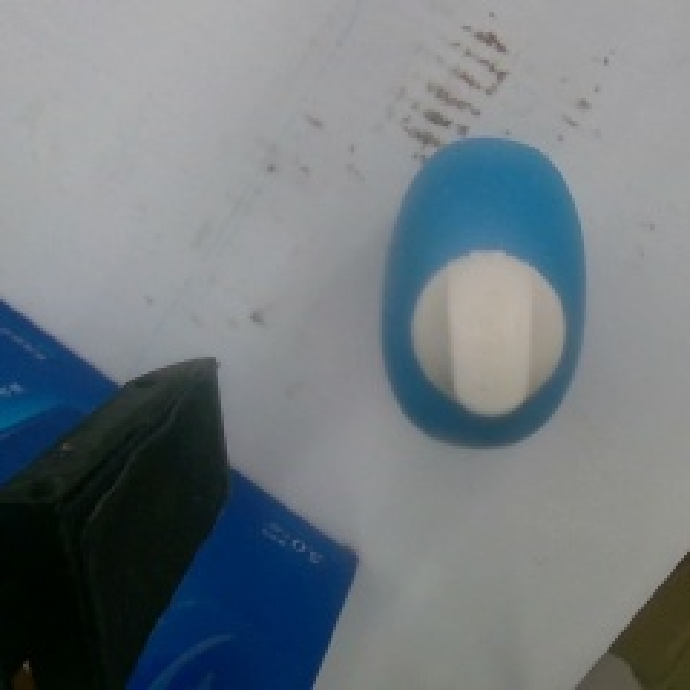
<question>Which vertical line of a 3x3 composition grid lies farther from the white cap seen at (487,314): left or right?</question>
<answer>left</answer>
<question>Trimming one side off the image so that the white cap seen at (487,314) is cut out, which side goes, the left or right?</question>
<answer>right</answer>
